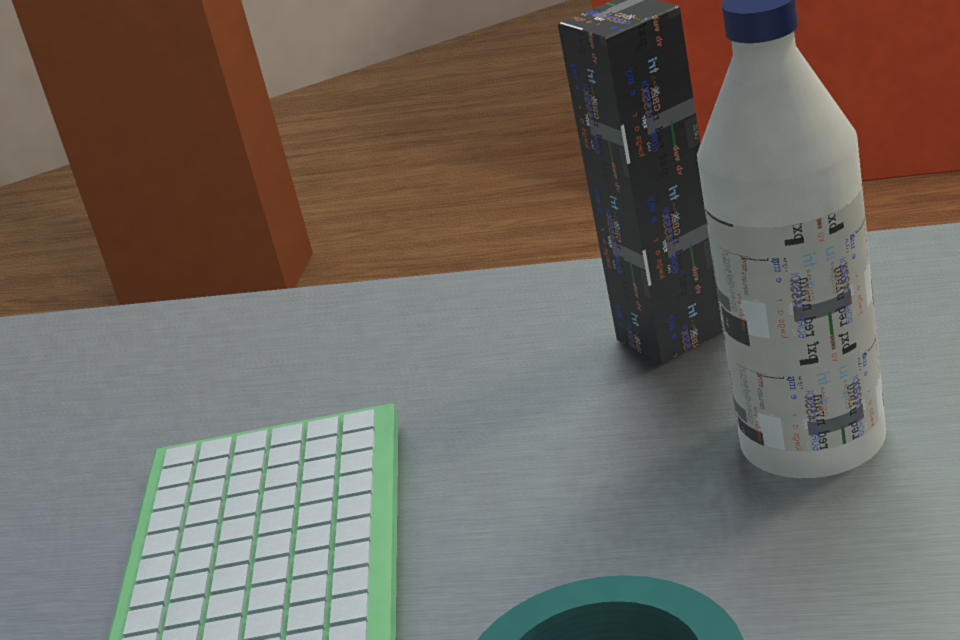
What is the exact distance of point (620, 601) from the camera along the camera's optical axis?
628 mm

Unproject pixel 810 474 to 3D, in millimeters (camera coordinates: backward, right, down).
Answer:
(-750, 151, 71)

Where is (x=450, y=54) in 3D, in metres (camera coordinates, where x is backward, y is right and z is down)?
(-3.516, -0.063, -0.570)

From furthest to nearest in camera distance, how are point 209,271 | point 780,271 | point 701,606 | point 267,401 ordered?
point 209,271 → point 267,401 → point 780,271 → point 701,606

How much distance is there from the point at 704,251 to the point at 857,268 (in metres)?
0.15

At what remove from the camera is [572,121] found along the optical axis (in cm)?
306.1

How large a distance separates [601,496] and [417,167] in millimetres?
2285

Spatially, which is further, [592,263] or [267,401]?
[592,263]

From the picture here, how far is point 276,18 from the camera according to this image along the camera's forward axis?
135.52 inches

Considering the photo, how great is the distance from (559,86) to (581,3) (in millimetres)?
475

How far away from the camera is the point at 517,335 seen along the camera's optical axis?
92.0cm

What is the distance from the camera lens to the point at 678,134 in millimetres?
817

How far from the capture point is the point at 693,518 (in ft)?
2.44

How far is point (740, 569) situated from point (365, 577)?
164 mm

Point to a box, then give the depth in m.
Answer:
(643,172), 0.813 m

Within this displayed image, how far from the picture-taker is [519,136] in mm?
3050

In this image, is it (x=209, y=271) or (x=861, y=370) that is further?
(x=209, y=271)

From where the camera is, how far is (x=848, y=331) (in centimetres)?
71.9
